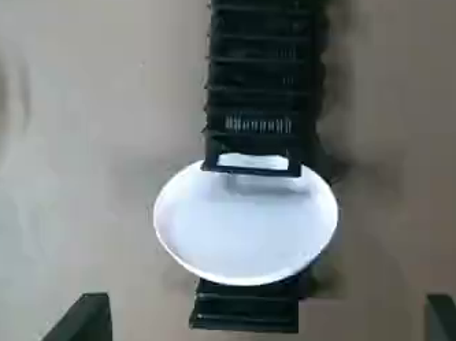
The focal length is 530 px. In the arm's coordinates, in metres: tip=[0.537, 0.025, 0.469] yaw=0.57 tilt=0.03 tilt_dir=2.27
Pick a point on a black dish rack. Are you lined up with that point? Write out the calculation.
Black dish rack: pixel (266, 70)
Spot straight below the gripper: (295, 128)
Error right in the picture ≈ -0.031 m
Error up in the picture ≈ 0.064 m
Picture right, in the arm's axes = (cos(yaw), sin(yaw)) = (cos(0.57), sin(0.57)) = (0.842, 0.540)
Picture up, in the arm's axes = (-sin(yaw), cos(yaw)) = (-0.540, 0.842)
Move = error right × picture right + error up × picture up = -0.031 × (0.842, 0.540) + 0.064 × (-0.540, 0.842) = (-0.061, 0.037) m
Target = tip + move = (0.537, 0.025) + (-0.061, 0.037) = (0.476, 0.062) m
Length of the move = √((-0.061)² + 0.037²) = 0.071 m
Lined up (within 0.02 m)? 0.071 ≥ 0.02, so no
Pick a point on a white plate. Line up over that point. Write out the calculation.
White plate: pixel (245, 230)
Spot straight below the gripper: (295, 128)
Error right in the picture ≈ -0.052 m
Error up in the picture ≈ -0.100 m
Picture right, in the arm's axes = (cos(yaw), sin(yaw)) = (cos(0.57), sin(0.57)) = (0.842, 0.540)
Picture up, in the arm's axes = (-sin(yaw), cos(yaw)) = (-0.540, 0.842)
Move = error right × picture right + error up × picture up = -0.052 × (0.842, 0.540) + (-0.100) × (-0.540, 0.842) = (0.010, -0.112) m
Target = tip + move = (0.537, 0.025) + (0.010, -0.112) = (0.547, -0.087) m
Length of the move = √(0.010² + (-0.112)²) = 0.112 m
Lined up before the move (within 0.02 m)? 0.112 ≥ 0.02, so no
